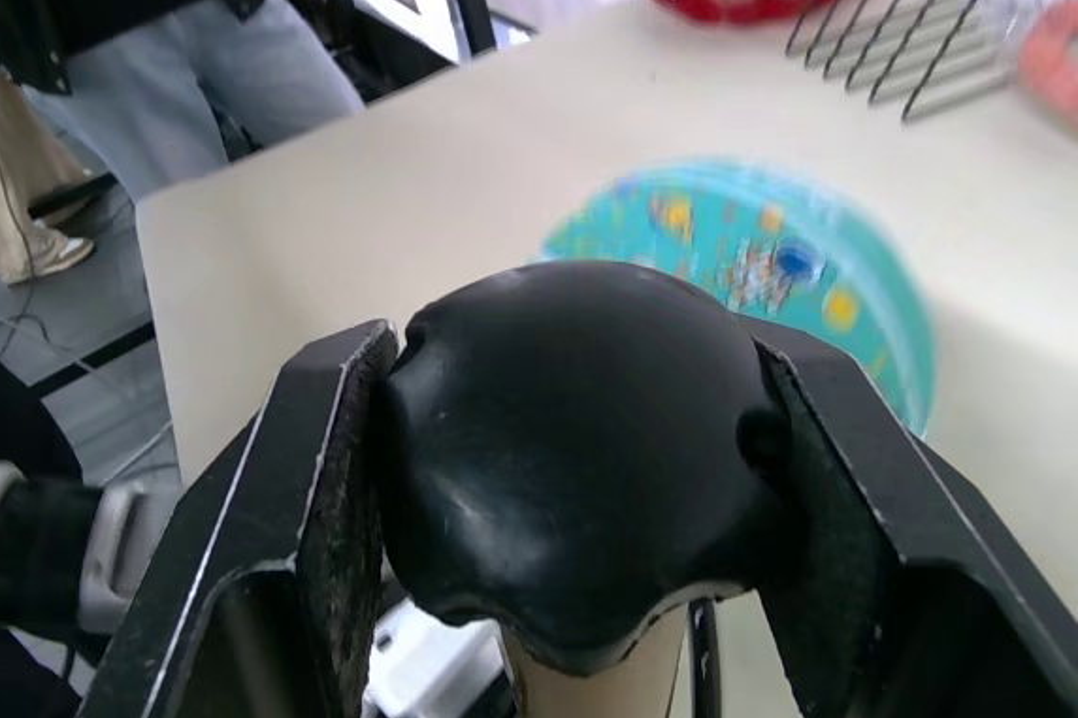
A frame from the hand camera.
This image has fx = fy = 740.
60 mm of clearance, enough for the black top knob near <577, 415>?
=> yes
